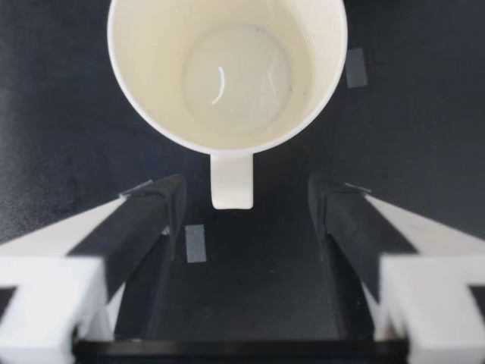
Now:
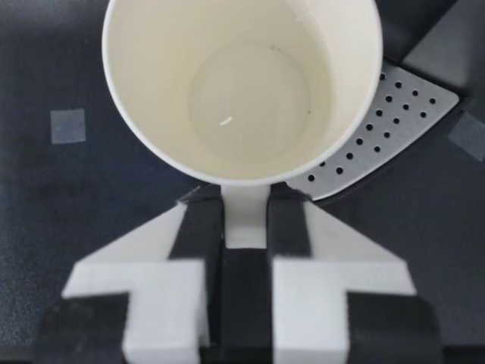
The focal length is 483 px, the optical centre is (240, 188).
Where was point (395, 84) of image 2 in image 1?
out of view
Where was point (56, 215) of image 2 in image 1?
[62, 21]
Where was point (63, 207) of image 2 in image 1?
[69, 11]
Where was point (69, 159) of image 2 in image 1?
out of view
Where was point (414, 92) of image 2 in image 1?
out of view
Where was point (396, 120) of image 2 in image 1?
out of view
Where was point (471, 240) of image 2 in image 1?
out of view
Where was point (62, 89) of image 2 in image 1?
out of view
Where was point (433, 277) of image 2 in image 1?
[481, 63]
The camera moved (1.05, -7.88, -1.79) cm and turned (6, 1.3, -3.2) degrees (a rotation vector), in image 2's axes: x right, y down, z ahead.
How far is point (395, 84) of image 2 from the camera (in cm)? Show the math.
In image 1: out of view, so can't triangulate
Estimated depth ≈ 24.0 cm
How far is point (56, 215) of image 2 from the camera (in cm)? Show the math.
In image 1: (62, 21)
Lens distortion: small
Without the rotation = (62, 21) rotated by (-6, -1.3, 3.2) degrees = (63, 65)
Parallax in y = 65 - 215 = -150 px
Pixels from centre = 65 - 188 = -123 px
Depth = (focal length * move down - pixels from centre * move ahead) / parallax = (483 * (-7.88) - (-123) * (-1.79)) / (-150) = (-3806.04 - 220.17) / (-150) = -4026.21 / (-150) = 26.8 cm
